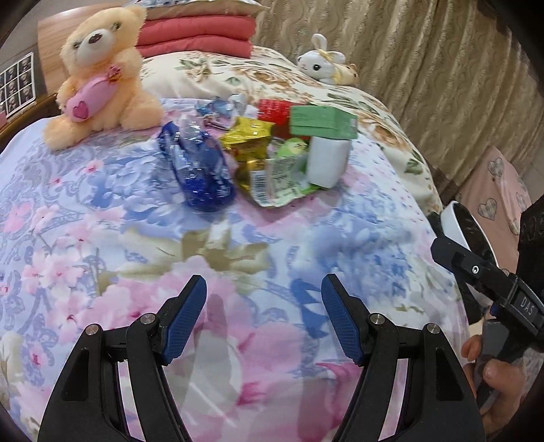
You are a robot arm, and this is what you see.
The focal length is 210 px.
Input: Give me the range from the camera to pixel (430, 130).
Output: ~111.5 centimetres
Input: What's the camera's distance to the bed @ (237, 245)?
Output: ~16.0 centimetres
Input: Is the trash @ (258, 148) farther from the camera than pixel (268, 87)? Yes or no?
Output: no
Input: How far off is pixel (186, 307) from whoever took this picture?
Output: ~8.5 centimetres
